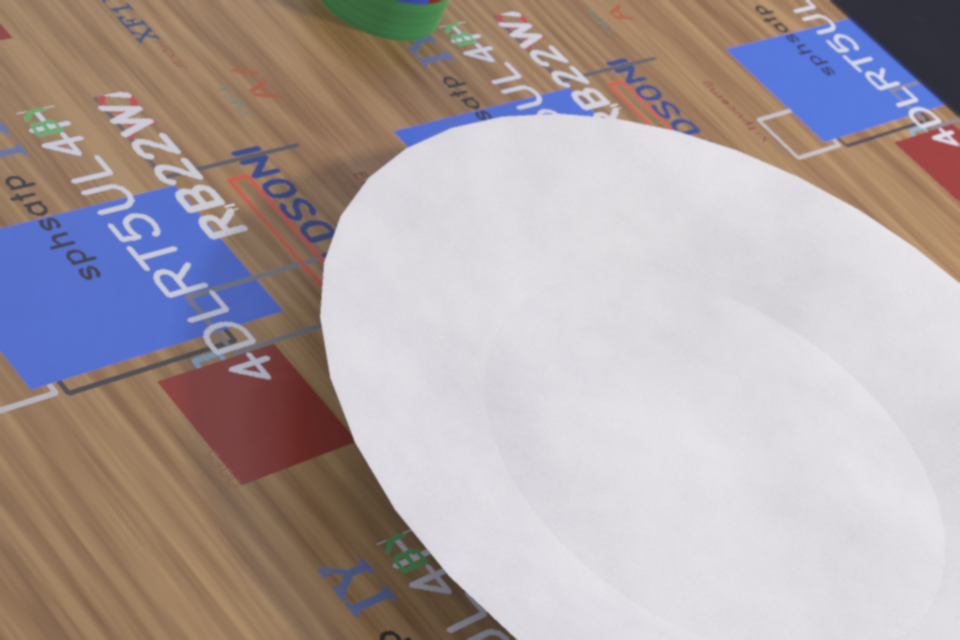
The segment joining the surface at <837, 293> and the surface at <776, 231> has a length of 0.027 m.
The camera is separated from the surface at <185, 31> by 0.638 m.
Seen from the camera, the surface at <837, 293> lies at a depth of 0.650 m.
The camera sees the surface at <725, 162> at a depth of 0.662 m.
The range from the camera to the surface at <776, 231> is 0.656 m.
